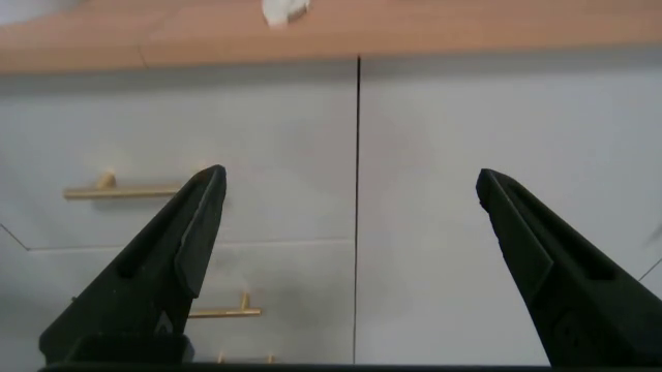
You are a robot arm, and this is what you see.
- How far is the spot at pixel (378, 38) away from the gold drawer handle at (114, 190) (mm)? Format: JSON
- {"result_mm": 260}
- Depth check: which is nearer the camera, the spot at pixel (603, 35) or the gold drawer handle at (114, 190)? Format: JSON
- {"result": "spot at pixel (603, 35)"}
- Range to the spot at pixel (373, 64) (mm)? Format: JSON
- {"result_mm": 237}
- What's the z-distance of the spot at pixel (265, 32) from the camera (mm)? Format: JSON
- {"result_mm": 210}
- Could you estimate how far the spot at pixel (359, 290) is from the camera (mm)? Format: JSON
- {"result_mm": 457}
